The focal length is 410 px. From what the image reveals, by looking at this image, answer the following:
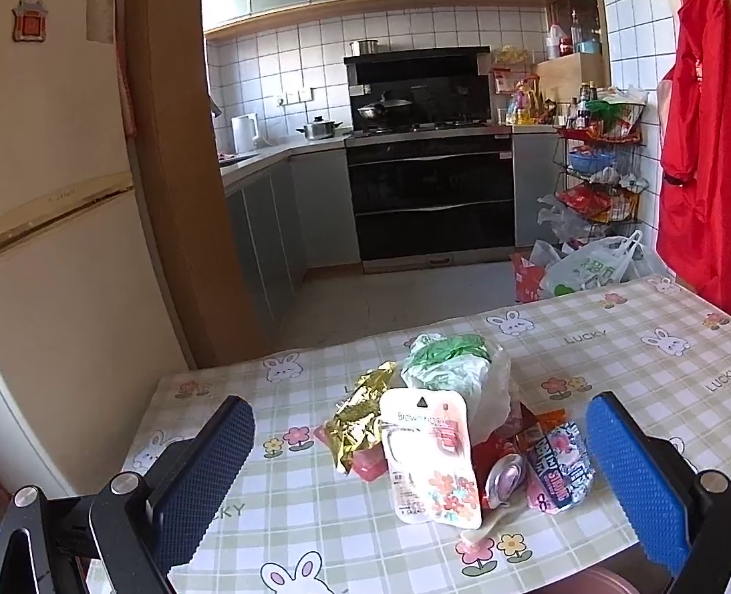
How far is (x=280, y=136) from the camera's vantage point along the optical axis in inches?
103.91

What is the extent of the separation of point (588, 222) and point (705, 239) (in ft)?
2.738

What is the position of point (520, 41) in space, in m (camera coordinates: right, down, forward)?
(0.992, -1.719, 2.220)

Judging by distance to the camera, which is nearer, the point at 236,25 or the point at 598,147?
the point at 598,147

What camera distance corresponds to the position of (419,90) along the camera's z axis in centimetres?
233.8

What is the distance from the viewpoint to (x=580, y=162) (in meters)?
1.532

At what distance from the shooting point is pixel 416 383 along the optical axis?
18.37 inches

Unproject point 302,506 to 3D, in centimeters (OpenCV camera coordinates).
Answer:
(-8.6, 26.5, 47.2)

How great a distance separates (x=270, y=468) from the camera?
538 mm

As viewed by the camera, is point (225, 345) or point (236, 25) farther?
point (236, 25)

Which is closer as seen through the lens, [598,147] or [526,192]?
[598,147]

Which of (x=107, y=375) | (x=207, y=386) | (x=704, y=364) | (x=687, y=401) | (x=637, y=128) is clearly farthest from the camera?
(x=637, y=128)

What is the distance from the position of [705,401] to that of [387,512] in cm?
50.7

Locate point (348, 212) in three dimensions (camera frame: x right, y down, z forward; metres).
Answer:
(-0.100, -0.471, 2.282)

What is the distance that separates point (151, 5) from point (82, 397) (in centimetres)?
81.3

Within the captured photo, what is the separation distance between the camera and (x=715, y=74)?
2.000ft

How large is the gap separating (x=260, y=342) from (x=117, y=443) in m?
0.686

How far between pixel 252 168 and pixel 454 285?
118.6 centimetres

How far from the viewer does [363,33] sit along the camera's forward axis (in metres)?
2.306

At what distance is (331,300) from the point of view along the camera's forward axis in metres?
2.147

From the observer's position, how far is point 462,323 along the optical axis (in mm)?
825

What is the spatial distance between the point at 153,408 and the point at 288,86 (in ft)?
7.974

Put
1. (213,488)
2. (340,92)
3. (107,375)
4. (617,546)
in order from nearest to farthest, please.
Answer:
(213,488) < (617,546) < (107,375) < (340,92)
